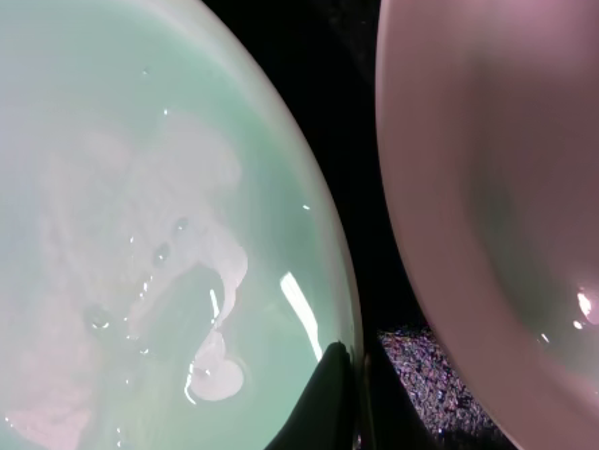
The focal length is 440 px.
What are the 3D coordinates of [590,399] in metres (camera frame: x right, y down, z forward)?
(0.059, 0.036, 0.083)

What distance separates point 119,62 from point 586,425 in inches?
5.08

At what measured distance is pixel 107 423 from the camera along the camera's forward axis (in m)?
0.136

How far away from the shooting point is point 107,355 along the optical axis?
0.130m

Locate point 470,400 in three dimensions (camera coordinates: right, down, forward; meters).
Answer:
(0.041, 0.042, 0.102)

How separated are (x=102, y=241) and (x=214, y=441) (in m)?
0.062

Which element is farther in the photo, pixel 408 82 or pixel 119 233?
pixel 119 233

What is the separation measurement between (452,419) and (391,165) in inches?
2.64

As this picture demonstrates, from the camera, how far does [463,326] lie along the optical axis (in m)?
0.086

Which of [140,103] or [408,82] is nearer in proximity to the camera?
[408,82]

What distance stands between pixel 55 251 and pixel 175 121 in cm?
5.3

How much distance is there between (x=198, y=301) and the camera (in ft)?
0.380

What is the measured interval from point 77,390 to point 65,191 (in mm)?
60

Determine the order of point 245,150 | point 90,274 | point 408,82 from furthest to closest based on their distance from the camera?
point 90,274 > point 245,150 > point 408,82

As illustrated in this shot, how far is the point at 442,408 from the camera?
0.105m

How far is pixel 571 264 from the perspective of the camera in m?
0.079

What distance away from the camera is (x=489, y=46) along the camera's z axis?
0.071 metres

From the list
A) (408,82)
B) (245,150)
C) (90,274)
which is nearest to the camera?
(408,82)

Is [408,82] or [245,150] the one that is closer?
[408,82]

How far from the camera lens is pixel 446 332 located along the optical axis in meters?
0.087

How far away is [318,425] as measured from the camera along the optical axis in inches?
2.43

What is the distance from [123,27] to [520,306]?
10.5cm

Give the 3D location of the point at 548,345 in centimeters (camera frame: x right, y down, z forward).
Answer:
(5.1, 2.5, 8.4)
